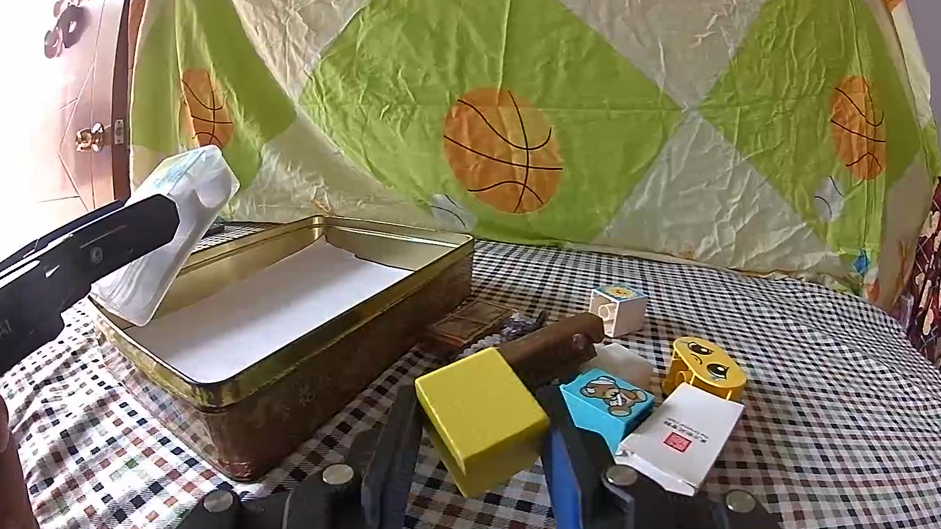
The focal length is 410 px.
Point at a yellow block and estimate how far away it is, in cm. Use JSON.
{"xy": [488, 426], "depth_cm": 9.5}
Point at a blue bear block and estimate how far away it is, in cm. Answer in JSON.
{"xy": [605, 405], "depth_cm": 17.5}
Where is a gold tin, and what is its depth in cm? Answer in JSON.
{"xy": [245, 422], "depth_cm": 14.4}
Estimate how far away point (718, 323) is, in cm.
34.5
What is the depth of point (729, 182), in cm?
44.5
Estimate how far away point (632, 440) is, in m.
0.159
